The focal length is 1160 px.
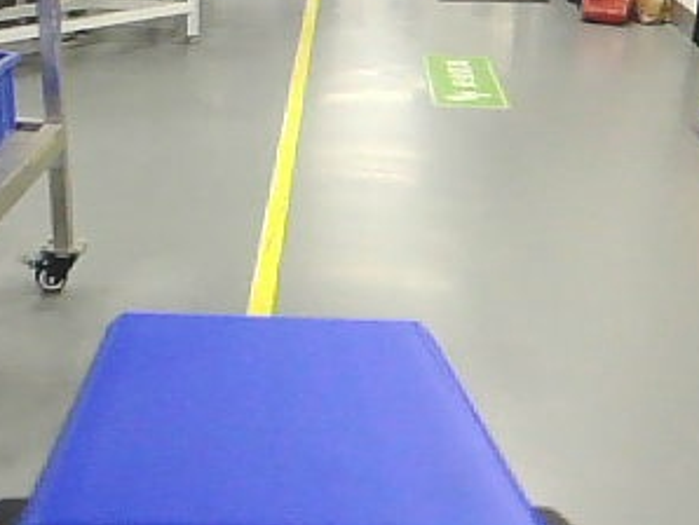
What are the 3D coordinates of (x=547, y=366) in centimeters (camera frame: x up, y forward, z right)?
(-21.0, 234.6, 39.7)

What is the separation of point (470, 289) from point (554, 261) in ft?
0.911

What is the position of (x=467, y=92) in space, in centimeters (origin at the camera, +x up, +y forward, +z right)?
(59.5, 413.0, 41.6)

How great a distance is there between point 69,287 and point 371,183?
1015 millimetres

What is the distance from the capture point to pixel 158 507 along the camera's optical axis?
98 millimetres

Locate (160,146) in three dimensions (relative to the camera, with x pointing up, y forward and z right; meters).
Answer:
(0.347, 3.455, -0.561)

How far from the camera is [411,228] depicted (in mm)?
2971

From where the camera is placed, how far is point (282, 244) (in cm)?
284.2

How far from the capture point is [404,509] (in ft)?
0.321

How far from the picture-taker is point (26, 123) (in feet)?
7.715

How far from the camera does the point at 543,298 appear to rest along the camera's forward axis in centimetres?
262.7

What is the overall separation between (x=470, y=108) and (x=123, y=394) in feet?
12.788

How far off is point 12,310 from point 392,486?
244.8cm

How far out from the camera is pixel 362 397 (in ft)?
0.389

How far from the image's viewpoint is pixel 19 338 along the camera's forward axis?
2324 mm

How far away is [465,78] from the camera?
428.2cm

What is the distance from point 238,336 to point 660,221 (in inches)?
120.53
